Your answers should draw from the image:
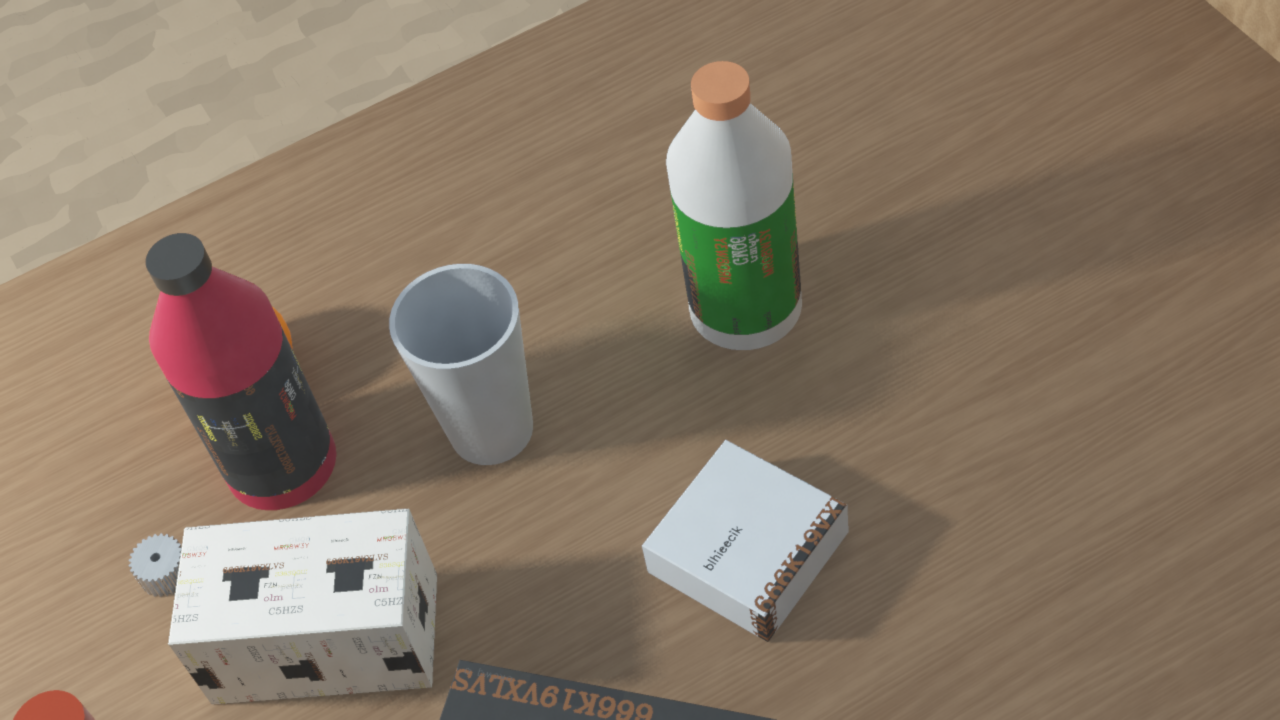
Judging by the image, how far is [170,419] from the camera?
42.56 inches

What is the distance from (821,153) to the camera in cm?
114.4

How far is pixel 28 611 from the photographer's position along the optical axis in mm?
1014

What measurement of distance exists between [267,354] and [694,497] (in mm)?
238

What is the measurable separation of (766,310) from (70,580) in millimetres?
424

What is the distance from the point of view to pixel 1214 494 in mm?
969

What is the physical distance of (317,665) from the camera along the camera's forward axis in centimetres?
93.1

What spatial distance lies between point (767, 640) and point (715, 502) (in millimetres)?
78

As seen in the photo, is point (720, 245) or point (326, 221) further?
point (326, 221)

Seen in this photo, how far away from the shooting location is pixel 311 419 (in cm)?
100.6

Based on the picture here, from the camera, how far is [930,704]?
0.918 meters

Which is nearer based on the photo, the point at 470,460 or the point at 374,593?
the point at 374,593

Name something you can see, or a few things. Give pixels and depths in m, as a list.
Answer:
- cup (461, 331): 1.016 m

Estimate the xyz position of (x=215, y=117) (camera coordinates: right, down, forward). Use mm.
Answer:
(-495, -283, 2106)

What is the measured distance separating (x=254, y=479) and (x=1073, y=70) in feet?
1.888

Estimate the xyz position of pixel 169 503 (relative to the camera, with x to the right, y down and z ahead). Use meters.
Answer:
(-0.272, 0.083, 1.045)

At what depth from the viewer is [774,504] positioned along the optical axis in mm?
962
